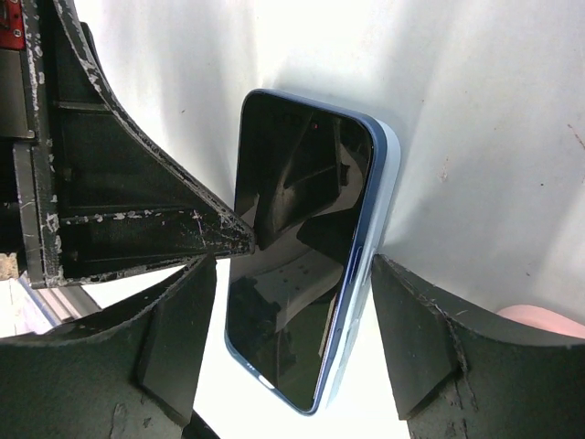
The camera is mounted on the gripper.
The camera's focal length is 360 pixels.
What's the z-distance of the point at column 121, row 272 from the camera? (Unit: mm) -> 136 millimeters
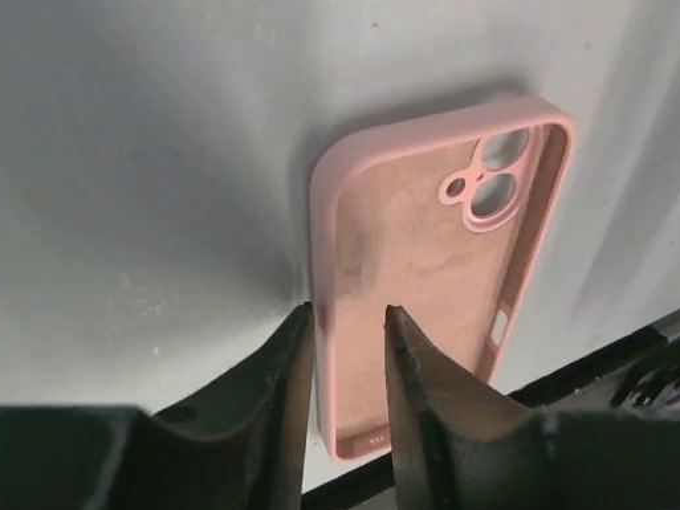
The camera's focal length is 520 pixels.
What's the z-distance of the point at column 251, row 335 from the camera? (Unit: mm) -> 154 millimeters
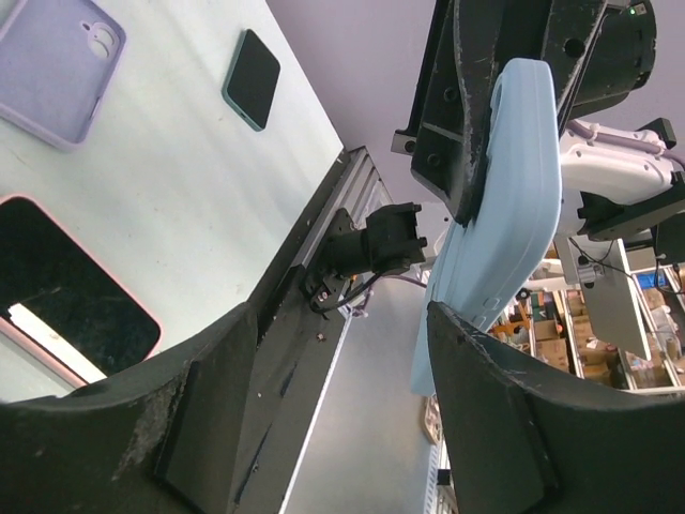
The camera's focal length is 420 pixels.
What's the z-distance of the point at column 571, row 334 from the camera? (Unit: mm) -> 3858 millimeters
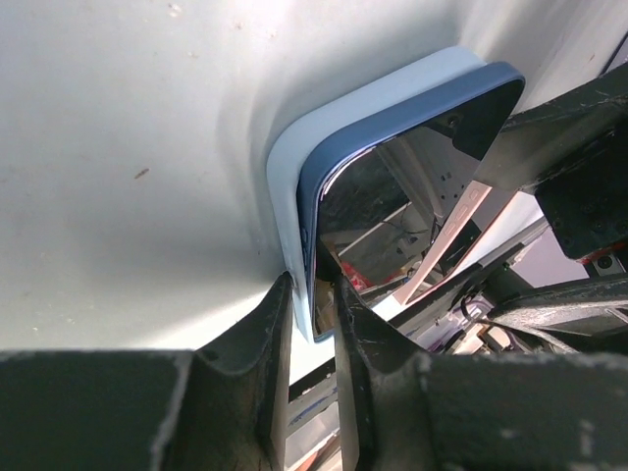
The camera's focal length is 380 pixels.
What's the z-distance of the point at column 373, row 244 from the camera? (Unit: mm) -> 145 millimeters
